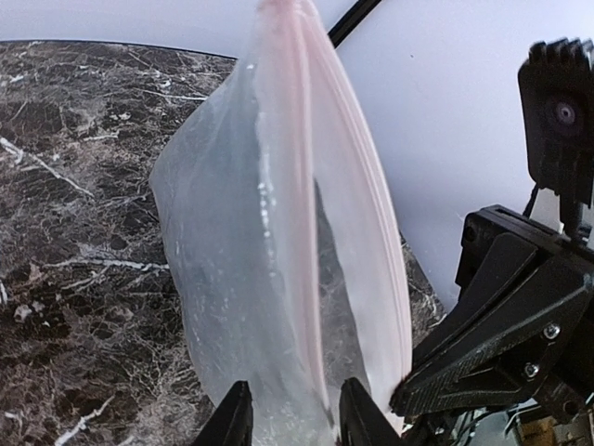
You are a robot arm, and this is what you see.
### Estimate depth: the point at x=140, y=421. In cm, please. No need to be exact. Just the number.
20

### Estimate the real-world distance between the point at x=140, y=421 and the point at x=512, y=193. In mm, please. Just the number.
672

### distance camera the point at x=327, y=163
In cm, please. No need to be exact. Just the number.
6

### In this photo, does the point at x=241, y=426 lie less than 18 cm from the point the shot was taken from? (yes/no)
yes

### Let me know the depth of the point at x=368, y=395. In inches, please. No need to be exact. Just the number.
3

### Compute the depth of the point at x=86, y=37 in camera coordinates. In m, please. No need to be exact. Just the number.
0.38

